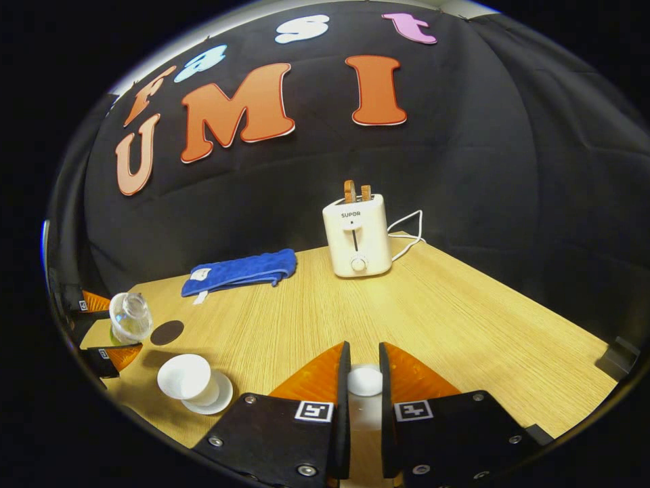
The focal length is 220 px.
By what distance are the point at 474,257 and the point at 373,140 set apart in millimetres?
560

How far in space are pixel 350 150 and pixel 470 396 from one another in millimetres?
649

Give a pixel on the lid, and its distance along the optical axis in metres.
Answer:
(365,381), 0.097 metres

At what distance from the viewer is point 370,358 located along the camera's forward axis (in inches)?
8.41

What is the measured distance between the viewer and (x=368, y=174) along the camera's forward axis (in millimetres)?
611

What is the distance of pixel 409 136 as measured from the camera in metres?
0.56

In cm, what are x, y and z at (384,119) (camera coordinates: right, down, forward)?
(16.1, -42.9, 53.4)

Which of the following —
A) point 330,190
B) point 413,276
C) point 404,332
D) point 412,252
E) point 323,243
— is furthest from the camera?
point 323,243

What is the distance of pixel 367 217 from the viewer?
1.297 ft

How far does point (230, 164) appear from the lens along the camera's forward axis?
1.815 ft

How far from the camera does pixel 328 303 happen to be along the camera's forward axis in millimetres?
367

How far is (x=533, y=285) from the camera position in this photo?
464mm

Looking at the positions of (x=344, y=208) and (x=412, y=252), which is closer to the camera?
(x=344, y=208)

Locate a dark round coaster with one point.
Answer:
(166, 333)

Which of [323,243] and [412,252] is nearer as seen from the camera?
[412,252]

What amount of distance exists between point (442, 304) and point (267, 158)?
58.6cm

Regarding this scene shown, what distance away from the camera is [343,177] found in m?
0.61

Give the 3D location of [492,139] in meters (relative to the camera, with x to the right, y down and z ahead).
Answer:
(0.517, -0.396, 0.459)

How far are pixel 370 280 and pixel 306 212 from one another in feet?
1.08
